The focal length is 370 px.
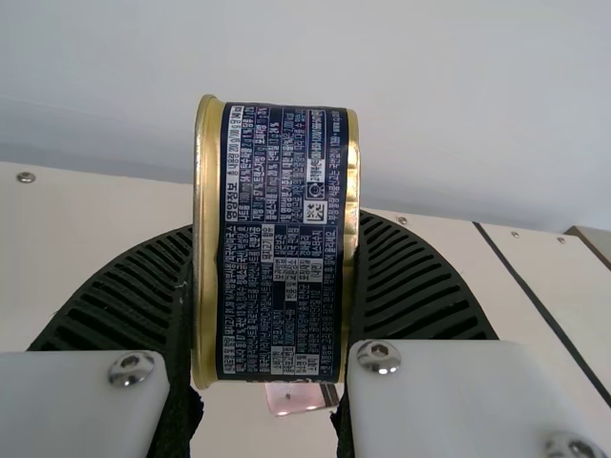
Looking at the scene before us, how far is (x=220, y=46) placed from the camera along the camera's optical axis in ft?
1.195

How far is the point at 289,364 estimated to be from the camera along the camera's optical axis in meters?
0.108

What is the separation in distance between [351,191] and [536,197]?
70.2cm

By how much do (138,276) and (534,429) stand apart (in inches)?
3.60

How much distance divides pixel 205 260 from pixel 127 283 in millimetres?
21

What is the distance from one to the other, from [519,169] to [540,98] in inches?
5.35

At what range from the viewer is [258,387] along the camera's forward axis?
29.4cm

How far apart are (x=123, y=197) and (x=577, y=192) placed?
0.767 m

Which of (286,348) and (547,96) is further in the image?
(547,96)

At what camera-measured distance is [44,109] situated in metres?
0.361

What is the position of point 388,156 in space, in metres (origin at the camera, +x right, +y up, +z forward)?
(0.115, 0.094, 0.523)

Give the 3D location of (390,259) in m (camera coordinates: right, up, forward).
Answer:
(0.024, -0.010, 0.106)

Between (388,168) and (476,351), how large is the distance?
0.488m

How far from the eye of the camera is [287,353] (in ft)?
0.353

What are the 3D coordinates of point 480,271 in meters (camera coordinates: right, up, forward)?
(0.243, -0.067, 0.515)

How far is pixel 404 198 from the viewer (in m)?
0.590

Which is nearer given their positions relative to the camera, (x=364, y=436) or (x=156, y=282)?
(x=364, y=436)

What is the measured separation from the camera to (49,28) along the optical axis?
316 mm

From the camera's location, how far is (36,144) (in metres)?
0.383

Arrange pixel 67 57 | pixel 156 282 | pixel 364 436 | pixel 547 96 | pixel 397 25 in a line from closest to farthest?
pixel 364 436, pixel 156 282, pixel 67 57, pixel 397 25, pixel 547 96

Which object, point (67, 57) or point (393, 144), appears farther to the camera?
point (393, 144)

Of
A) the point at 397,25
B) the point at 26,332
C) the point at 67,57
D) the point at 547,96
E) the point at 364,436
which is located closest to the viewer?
the point at 364,436

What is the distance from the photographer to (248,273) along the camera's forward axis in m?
0.105
